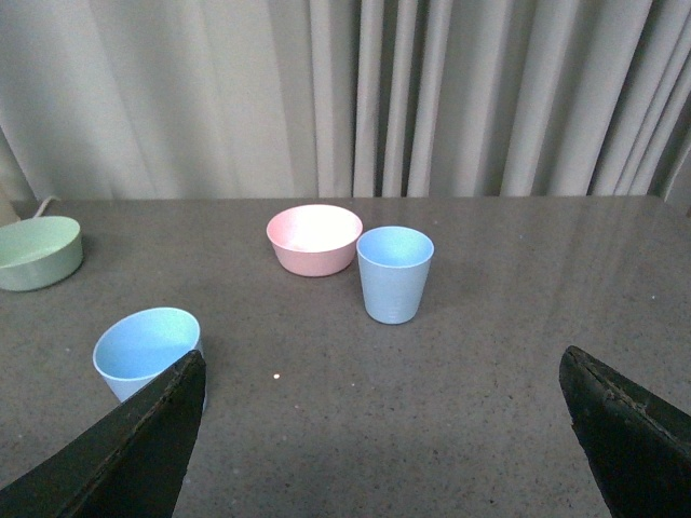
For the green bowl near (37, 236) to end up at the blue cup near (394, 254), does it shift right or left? right
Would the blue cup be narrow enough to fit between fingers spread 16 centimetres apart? yes
